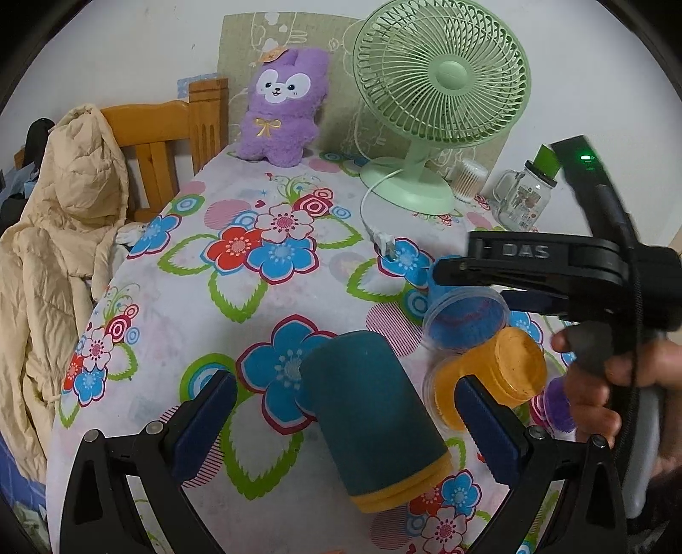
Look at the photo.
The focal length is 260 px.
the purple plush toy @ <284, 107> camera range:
31.8cm
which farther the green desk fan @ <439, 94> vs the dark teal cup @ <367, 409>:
the green desk fan
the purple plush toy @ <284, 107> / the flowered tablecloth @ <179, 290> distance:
31.0cm
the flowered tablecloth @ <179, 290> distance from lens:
21.4cm
